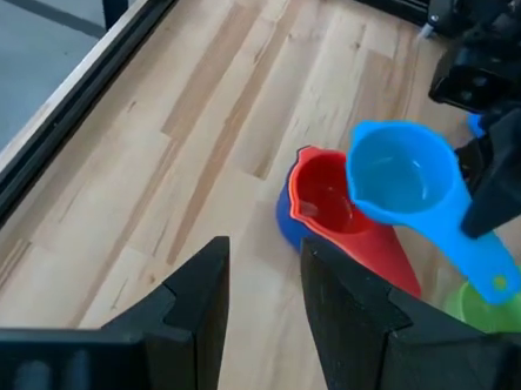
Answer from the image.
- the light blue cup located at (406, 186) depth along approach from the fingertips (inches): 6.2
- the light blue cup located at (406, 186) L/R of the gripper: right
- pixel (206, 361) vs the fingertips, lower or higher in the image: lower
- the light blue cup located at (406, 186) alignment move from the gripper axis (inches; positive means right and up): 4.3, -1.4
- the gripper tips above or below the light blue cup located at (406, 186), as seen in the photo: below
